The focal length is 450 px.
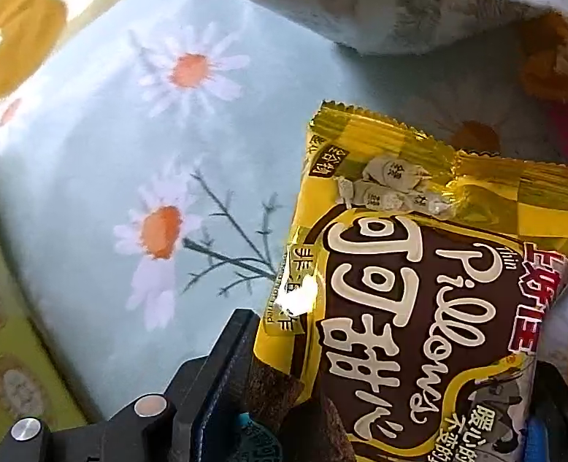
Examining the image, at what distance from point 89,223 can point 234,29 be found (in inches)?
4.24

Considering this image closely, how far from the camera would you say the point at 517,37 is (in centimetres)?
16.5

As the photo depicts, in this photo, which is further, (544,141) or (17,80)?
(17,80)

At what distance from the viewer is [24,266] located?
184 mm

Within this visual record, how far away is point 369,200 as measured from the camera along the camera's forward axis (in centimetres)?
10.1

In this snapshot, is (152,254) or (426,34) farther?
(152,254)

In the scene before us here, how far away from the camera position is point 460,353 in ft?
0.257

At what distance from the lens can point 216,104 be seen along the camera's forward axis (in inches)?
7.23

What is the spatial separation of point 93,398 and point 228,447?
106 mm

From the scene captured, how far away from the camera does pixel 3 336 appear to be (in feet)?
0.466

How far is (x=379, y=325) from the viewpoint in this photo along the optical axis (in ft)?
0.277

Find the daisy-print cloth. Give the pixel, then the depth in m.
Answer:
[137, 140], 0.187 m

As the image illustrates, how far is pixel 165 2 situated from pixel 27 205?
4.85 inches

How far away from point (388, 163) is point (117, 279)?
122 mm

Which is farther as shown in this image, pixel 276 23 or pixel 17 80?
pixel 17 80

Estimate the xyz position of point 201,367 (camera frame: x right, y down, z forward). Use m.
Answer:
(-0.018, 0.029, 0.093)

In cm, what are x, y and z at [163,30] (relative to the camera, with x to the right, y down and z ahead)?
(-6.3, -9.7, 20.2)

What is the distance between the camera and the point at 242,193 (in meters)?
0.173
